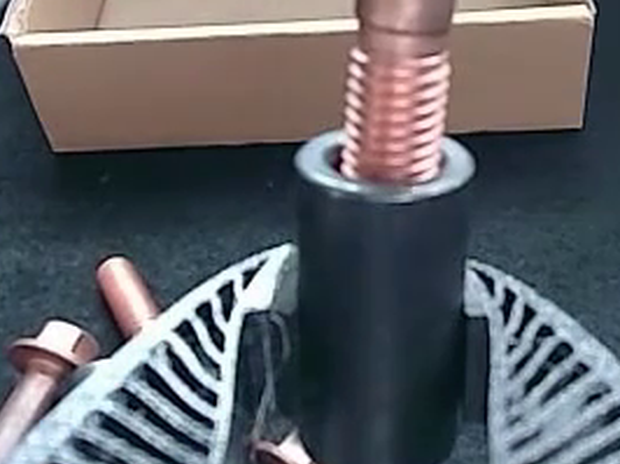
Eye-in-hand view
Prompt: Could you work out the distance between the upright black sleeve at x=383, y=343 and point x=562, y=159? Use cm. No need to be exact.
Response: 20 centimetres

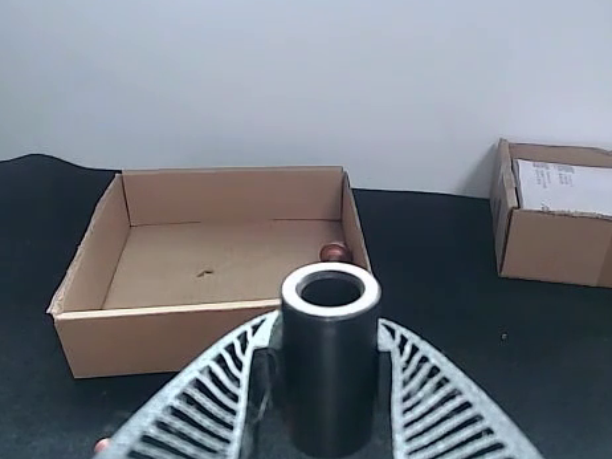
Prompt: Could you work out the distance between point x=606, y=90 and point x=427, y=413? Use cm. No need to be exact.
Response: 41 centimetres

